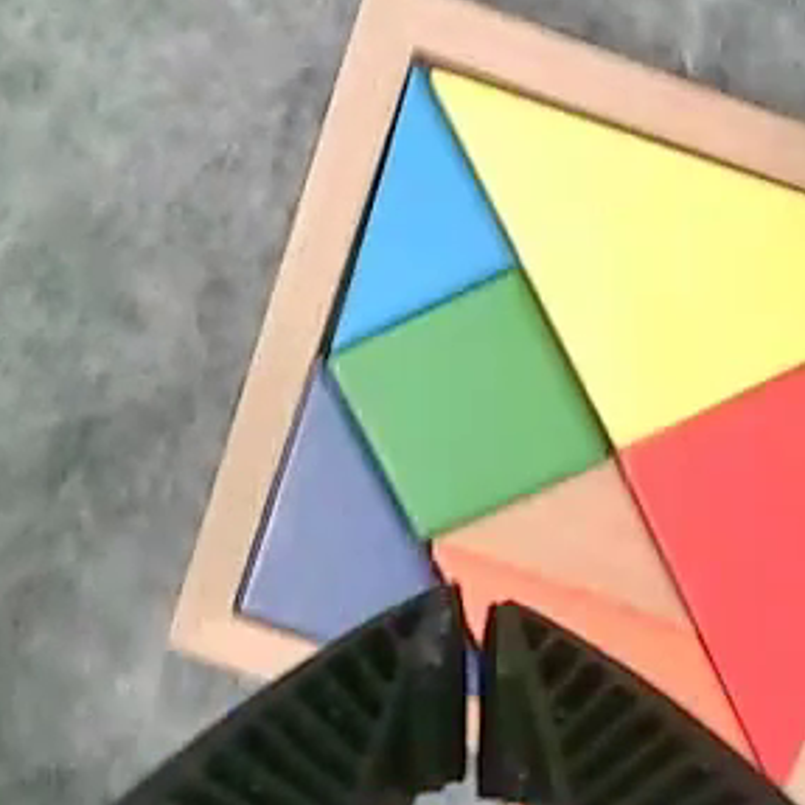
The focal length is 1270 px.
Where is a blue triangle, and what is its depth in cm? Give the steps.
Pixel: (433, 242)
Edge pixels: (370, 207), (510, 248)
Apparent span = √((510 − 370)² + (248 − 207)²) = 146 px
Real span ≈ 2.5 cm
Distance = focal length × real span / apparent span = 1270 × 2.5 / 146 = 21.7 cm
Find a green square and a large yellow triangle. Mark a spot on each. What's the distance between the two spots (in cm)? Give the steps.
Green square: at (464, 396), depth ≈ 22.1 cm
Large yellow triangle: at (694, 279), depth ≈ 21.2 cm
Offset in the image plane ≈ 4.3 cm
Depth offset = 22.1 − 21.2 = 0.9 cm
Straight-line distance = √(offset in the image plane² + depth offset²) = √(4.3² + 0.9²) = 4.4 cm
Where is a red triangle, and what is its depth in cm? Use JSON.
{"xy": [775, 495], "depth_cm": 21.7}
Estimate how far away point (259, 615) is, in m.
0.233
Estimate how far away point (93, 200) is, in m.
0.226
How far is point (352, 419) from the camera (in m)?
0.226
